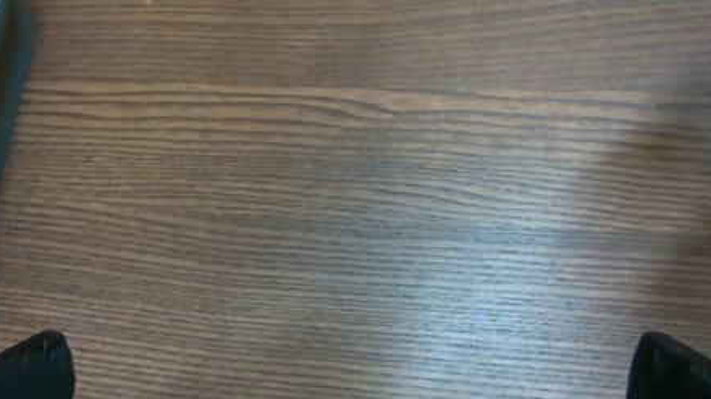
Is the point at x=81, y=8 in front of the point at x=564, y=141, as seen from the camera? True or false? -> false
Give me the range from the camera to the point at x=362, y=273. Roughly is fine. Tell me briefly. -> Maybe 0.24 metres.
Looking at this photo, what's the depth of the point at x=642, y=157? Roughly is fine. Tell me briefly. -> About 0.25 metres from the camera.
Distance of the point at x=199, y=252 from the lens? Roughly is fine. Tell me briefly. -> Roughly 0.25 metres.
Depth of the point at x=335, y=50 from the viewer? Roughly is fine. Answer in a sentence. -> It's roughly 0.28 metres from the lens.
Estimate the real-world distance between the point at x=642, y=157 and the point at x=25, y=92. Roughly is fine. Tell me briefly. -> 0.32 metres
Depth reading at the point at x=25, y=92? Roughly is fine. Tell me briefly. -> 0.28 metres, roughly.
